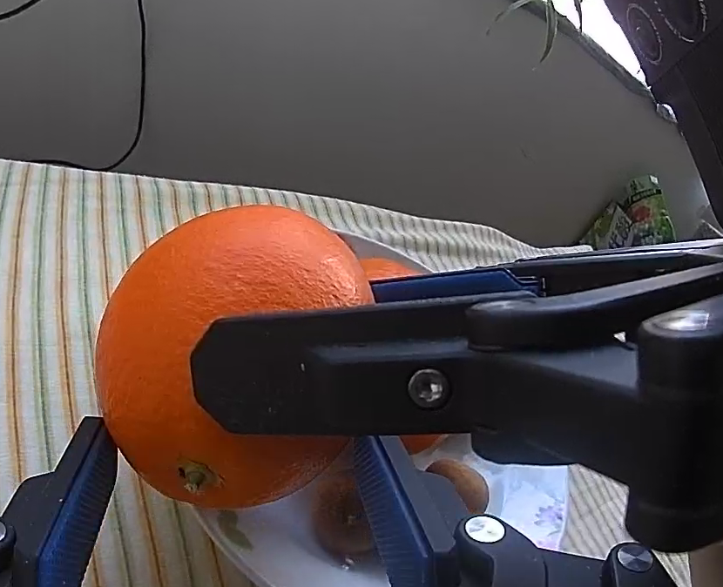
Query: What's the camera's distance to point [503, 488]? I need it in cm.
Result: 20.8 cm
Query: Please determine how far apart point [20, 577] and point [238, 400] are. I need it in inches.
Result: 1.7 in
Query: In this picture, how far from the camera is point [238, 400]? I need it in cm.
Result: 8.1 cm
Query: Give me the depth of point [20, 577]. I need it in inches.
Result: 2.3 in
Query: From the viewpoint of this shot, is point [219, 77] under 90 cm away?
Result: yes
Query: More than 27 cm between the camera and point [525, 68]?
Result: yes
